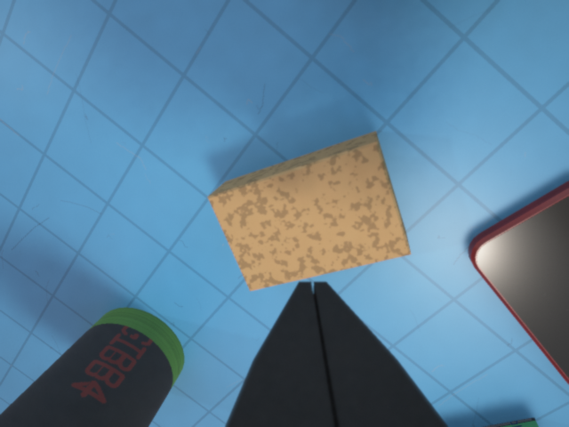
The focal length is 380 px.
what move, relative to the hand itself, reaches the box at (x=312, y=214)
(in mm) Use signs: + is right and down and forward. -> (+3, -7, +40)
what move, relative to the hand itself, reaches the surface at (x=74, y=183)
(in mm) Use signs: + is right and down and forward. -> (-118, -3, +91)
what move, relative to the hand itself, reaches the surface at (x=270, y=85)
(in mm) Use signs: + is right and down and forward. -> (-14, -53, +70)
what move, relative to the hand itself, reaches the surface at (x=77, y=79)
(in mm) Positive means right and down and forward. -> (-104, -54, +89)
